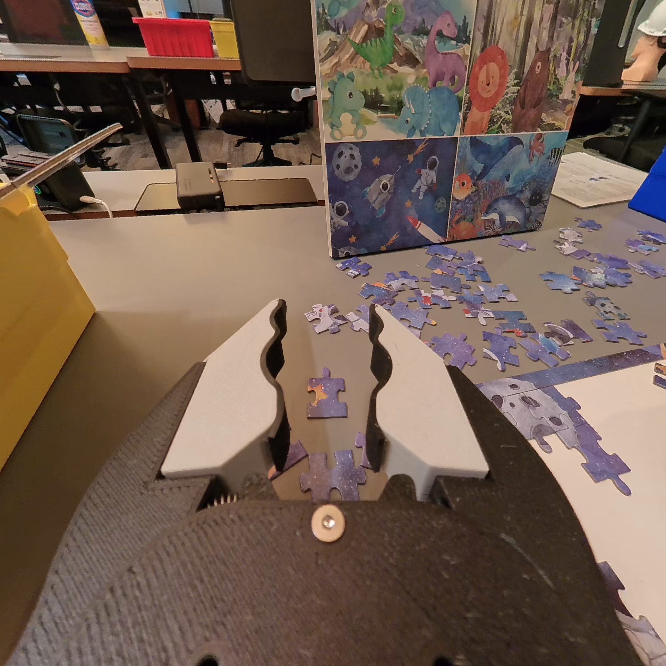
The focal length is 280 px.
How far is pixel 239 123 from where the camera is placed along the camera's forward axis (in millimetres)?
1720

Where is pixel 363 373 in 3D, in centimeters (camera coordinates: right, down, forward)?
(2.4, 3.1, 21.7)

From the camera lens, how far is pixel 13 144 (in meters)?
1.675

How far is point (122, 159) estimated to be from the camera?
8.033 feet

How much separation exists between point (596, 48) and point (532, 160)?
150mm

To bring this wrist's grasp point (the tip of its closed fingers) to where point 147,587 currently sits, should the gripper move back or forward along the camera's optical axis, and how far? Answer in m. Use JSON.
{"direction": "back", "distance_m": 0.110}

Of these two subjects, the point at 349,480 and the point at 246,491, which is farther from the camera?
the point at 349,480

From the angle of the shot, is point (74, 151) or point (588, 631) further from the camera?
point (74, 151)

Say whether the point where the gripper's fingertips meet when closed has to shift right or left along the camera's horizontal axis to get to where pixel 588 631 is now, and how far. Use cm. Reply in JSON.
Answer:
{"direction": "right", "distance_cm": 3.8}

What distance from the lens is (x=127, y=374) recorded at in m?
0.208

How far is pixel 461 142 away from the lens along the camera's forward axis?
0.990 ft

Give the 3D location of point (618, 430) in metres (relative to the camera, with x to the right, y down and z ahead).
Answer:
(0.195, 0.066, 0.191)

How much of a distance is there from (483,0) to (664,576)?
1.431 ft

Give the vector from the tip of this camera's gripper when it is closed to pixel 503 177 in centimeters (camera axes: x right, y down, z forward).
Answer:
(20.4, -17.1, 18.2)

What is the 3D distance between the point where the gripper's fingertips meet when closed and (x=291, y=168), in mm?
477

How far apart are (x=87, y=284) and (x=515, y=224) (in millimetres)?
499

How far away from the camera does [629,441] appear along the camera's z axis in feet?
0.608

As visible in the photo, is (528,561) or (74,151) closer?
(528,561)

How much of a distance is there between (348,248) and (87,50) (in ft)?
6.595

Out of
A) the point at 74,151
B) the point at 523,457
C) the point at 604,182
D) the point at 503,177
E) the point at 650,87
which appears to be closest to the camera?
the point at 523,457

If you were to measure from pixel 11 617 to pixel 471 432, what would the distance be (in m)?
0.209

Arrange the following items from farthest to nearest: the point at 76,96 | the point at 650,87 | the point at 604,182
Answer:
the point at 650,87, the point at 76,96, the point at 604,182

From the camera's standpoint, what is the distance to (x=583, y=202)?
44.8 cm

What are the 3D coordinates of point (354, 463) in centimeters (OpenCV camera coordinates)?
(1.3, 8.0, 17.2)

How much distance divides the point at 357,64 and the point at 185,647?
349 mm

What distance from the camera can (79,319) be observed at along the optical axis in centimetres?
22.7

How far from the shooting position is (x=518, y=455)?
2.59 inches
